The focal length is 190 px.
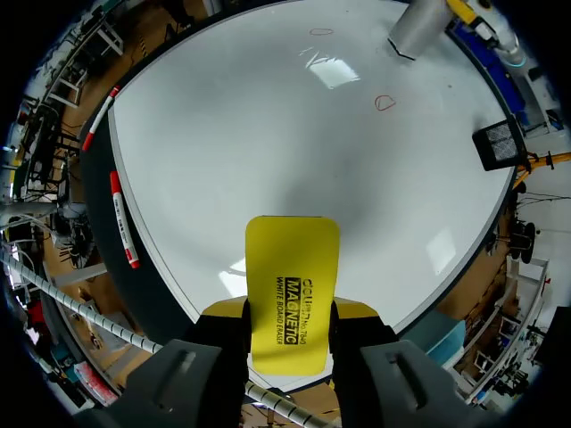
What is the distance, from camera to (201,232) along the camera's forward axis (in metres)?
0.19

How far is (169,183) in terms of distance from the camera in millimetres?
185

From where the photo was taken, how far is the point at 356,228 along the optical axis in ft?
0.62

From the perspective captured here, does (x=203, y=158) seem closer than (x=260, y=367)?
No

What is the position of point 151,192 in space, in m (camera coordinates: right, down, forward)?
(-0.171, -0.032, 0.184)

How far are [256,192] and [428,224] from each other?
8.34 inches

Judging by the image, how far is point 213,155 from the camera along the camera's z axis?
0.608 ft

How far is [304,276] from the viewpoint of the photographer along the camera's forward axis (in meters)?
0.09

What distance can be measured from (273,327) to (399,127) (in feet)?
0.81

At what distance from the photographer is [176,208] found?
185mm

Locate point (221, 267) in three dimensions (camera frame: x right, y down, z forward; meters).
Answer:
(-0.073, 0.053, 0.187)

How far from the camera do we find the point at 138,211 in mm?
184

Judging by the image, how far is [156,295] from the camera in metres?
0.19

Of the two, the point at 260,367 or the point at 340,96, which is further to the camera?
the point at 340,96

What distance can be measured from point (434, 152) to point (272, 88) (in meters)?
0.23

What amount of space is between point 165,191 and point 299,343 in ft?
0.68

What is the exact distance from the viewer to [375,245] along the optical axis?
0.623 feet

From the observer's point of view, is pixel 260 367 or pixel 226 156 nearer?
pixel 260 367

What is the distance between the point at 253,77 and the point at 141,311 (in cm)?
36.6

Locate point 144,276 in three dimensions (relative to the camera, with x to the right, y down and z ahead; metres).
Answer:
(-0.198, 0.079, 0.188)

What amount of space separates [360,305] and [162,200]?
0.22 metres
